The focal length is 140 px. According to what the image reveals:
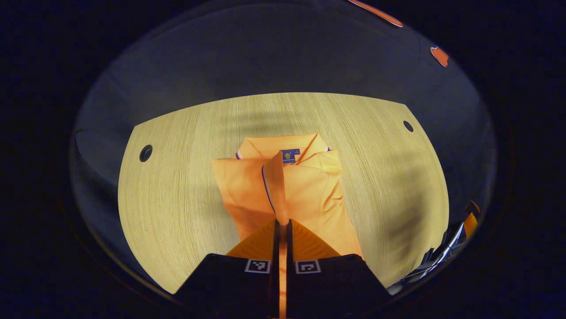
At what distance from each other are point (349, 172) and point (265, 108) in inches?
10.77

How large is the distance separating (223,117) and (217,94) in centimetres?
8.6

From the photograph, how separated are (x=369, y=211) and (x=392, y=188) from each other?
0.340ft

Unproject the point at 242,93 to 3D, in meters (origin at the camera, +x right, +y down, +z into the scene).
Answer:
(-0.118, -0.221, 0.343)

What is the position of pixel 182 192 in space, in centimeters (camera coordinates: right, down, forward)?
(-21.2, 6.9, 23.7)

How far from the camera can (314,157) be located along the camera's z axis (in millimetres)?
259

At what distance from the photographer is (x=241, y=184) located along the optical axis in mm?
223

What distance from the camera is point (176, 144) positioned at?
0.286 metres

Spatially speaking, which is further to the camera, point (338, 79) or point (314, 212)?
point (338, 79)

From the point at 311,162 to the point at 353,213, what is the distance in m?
0.146

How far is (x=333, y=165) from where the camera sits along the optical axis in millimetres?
261

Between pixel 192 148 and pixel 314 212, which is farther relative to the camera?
pixel 192 148

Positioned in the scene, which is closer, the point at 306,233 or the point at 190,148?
the point at 306,233

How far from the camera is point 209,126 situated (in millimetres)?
314

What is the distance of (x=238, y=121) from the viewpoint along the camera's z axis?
1.057 feet

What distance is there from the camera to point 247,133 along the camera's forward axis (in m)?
0.308

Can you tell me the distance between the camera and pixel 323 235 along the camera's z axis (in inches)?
8.07

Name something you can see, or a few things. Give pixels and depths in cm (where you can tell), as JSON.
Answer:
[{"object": "dark booth cloth", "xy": [283, 53]}, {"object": "orange polo shirt", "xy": [305, 195], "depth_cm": 23.2}, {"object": "wooden table", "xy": [177, 199], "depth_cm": 22.7}]
